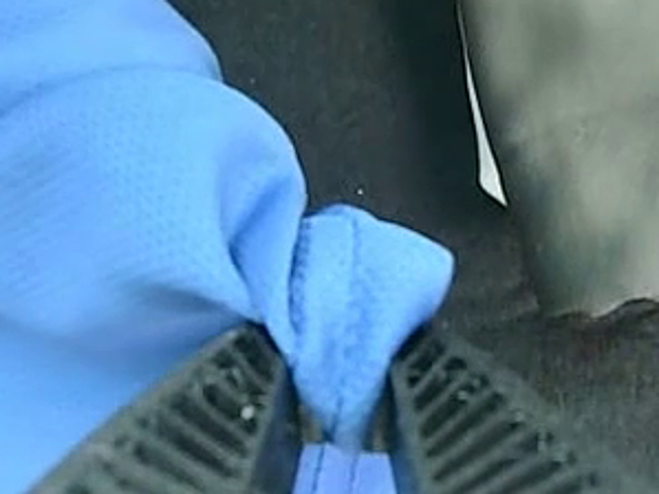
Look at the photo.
Comparing how far the point at [311, 1] and the point at [565, 208] are from the camera, the nearer is the point at [565, 208].
The point at [446, 221] is at a depth of 23cm.
distance from the point at [560, 159] to the point at [382, 206] is roughly 5cm
Ranking the point at [382, 206] and the point at [560, 159] by depth, the farther comes out as the point at [382, 206].
